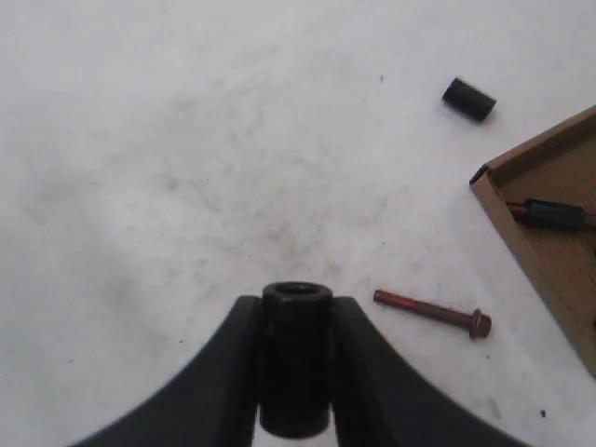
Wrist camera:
Question: how far away is the surface at (505, 114) from the black sleeve @ (296, 356)
Answer: The vector from the black sleeve @ (296, 356) to the surface at (505, 114) has a length of 0.294 m.

Question: Is the surface at (57, 28) more remote from the camera than the black sleeve @ (296, 356)? Reply YES or NO.
Answer: YES

Question: The surface at (362, 418) or the surface at (580, 262), which one's closer?
Answer: Between the surface at (580, 262) and the surface at (362, 418), the one that comes first in depth is the surface at (362, 418).

Question: Any idea how far the surface at (576, 138) is from the surface at (57, 28)?
Answer: The real-world distance between the surface at (576, 138) and the surface at (57, 28) is approximately 0.407 m.

Question: Tell me the distance from the camera to the surface at (224, 70).
Answer: The surface at (224, 70) is at a depth of 0.360 m.

Question: Camera distance of the surface at (576, 138)?
Answer: The surface at (576, 138) lies at roughly 0.312 m from the camera.

Question: Is the surface at (505, 114) less than 0.48 m away from where the picture was taken? Reply YES or NO.
Answer: YES

Question: Could you check if the surface at (117, 302) is closer to the camera than 0.2 m? Reply YES or NO.
Answer: NO

